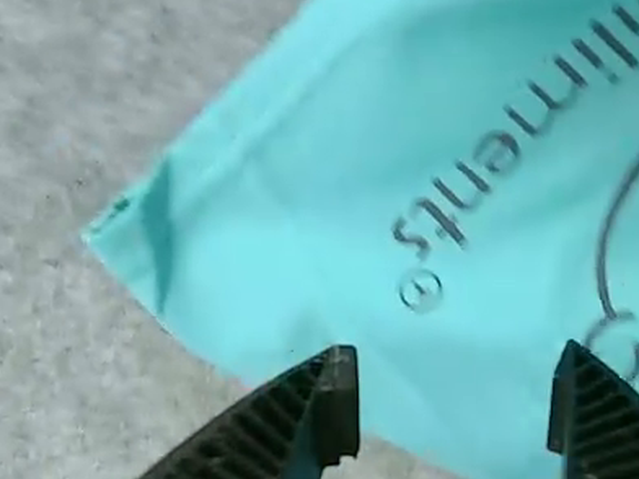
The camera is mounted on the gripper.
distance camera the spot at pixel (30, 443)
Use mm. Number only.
258
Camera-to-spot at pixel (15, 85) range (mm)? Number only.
219
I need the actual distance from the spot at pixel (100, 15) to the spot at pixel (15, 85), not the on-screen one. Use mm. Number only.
33
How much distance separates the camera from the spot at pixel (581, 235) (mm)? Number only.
190
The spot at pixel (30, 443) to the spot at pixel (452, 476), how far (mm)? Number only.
141
